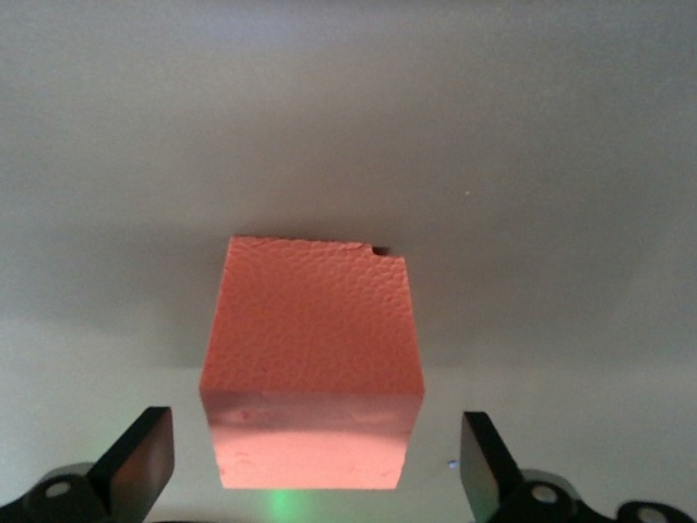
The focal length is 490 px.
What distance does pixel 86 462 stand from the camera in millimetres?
279

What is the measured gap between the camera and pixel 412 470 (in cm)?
30.1

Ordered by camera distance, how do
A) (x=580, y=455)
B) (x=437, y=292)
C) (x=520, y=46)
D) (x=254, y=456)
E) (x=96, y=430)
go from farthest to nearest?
1. (x=580, y=455)
2. (x=96, y=430)
3. (x=437, y=292)
4. (x=254, y=456)
5. (x=520, y=46)

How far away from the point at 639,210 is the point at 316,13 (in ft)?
0.405

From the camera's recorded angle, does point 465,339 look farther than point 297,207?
Yes

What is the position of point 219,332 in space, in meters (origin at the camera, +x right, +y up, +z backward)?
(-0.037, -0.020, -0.139)

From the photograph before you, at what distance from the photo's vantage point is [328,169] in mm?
149

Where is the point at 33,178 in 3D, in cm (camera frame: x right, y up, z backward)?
(-9.6, 2.5, -14.7)

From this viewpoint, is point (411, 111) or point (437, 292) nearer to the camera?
point (411, 111)

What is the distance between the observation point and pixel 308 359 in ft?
0.444

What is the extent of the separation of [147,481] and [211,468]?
17.0cm

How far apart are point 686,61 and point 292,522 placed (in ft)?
1.173

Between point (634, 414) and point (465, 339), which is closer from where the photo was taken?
point (465, 339)

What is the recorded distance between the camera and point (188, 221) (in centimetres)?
16.1

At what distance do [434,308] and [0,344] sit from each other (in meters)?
0.180

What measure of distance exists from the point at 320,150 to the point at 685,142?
11.0 cm

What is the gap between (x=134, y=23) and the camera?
11.7 centimetres

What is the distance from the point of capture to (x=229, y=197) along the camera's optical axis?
15.5 cm

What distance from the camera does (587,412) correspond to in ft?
0.847

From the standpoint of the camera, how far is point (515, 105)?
0.446 feet

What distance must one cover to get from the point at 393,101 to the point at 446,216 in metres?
0.046

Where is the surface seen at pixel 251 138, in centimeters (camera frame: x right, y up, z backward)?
(-2.8, 3.6, -14.0)

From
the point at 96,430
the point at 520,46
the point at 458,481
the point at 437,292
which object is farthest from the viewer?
the point at 458,481
